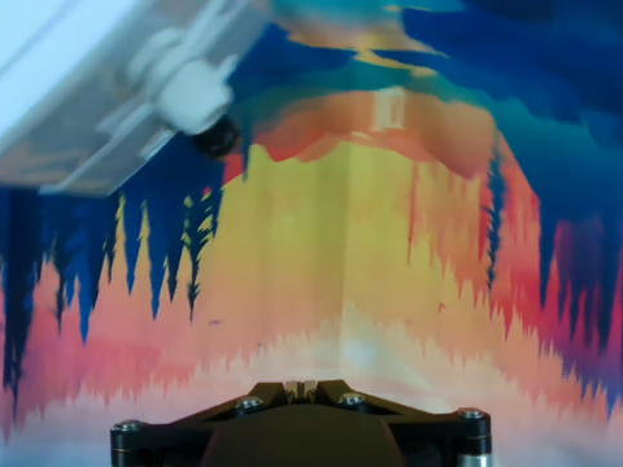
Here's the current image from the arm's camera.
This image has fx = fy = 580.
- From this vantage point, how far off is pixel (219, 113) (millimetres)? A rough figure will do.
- 234 millimetres
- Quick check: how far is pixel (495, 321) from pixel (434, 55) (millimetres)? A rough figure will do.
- 192 millimetres
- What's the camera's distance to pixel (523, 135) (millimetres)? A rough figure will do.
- 419 millimetres
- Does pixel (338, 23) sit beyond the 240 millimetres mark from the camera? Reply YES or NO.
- YES
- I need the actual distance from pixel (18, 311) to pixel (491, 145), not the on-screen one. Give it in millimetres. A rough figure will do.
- 342 millimetres
